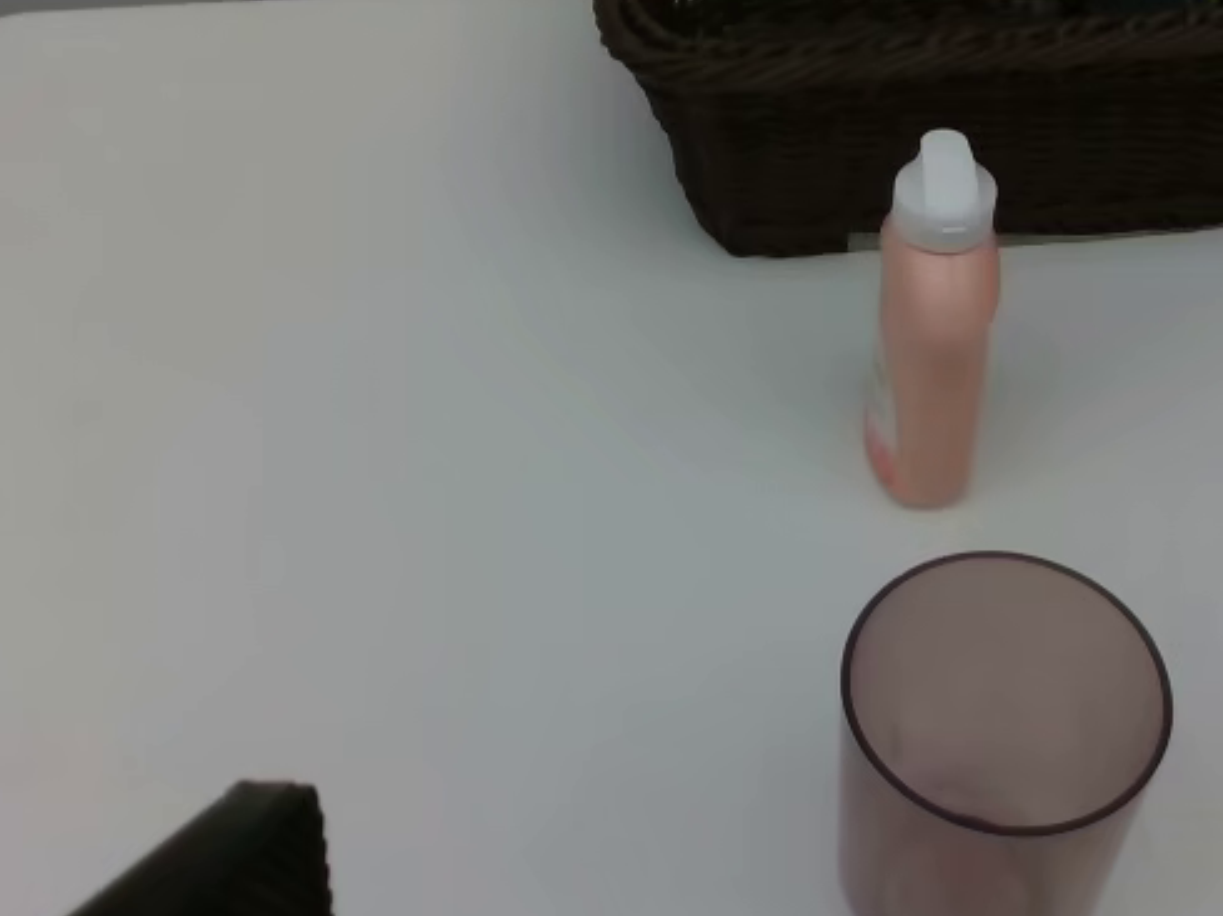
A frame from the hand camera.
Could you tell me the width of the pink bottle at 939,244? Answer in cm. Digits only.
3.1
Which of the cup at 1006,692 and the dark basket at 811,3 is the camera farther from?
dark basket
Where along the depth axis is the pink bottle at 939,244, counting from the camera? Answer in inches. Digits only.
16.0
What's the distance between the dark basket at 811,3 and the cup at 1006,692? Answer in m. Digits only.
0.354
